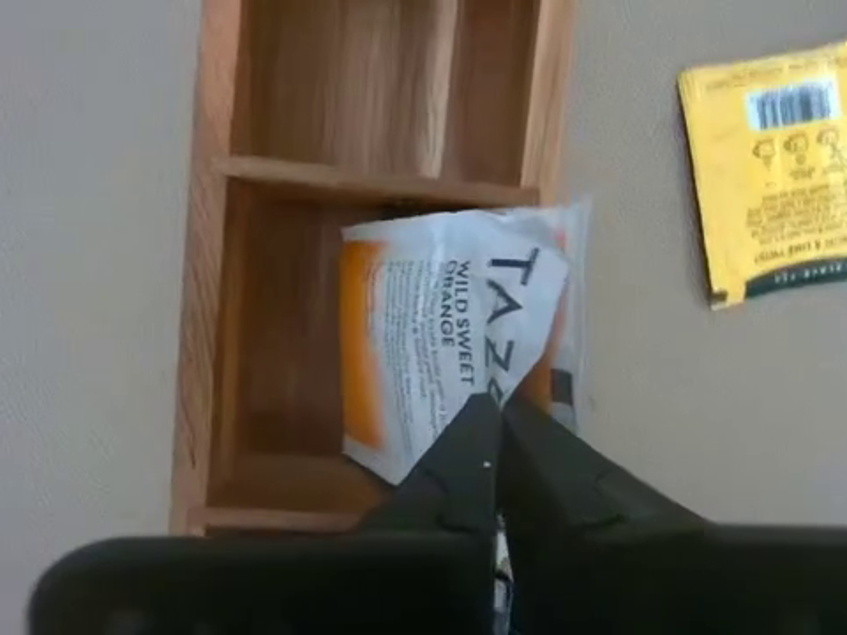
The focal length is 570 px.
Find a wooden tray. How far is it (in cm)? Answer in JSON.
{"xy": [382, 103], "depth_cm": 16.2}
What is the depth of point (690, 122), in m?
0.176
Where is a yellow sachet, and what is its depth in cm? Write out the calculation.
Location: (786, 124)
Opposite edges: (775, 57), (809, 282)
Apparent span = sqrt((809 - 775)**2 + (282 - 57)**2) = 228 px
Physical span ~ 7.1 cm
Distance = focal length * physical span / apparent span = 570 * 7.1 / 228 = 17.8 cm
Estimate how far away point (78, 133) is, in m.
0.160
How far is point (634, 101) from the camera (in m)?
0.177
